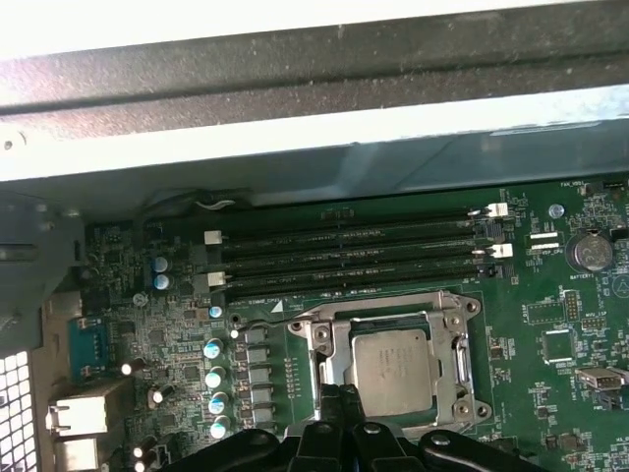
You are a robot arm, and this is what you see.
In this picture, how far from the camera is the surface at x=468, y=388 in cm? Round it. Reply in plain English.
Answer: The estimated depth of the surface at x=468, y=388 from the camera is 20 cm.
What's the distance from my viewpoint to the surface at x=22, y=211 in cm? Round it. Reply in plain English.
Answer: The surface at x=22, y=211 is at a depth of 13 cm.
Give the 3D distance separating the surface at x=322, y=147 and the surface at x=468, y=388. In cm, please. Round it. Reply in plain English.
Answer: The real-world distance between the surface at x=322, y=147 and the surface at x=468, y=388 is approximately 19 cm.
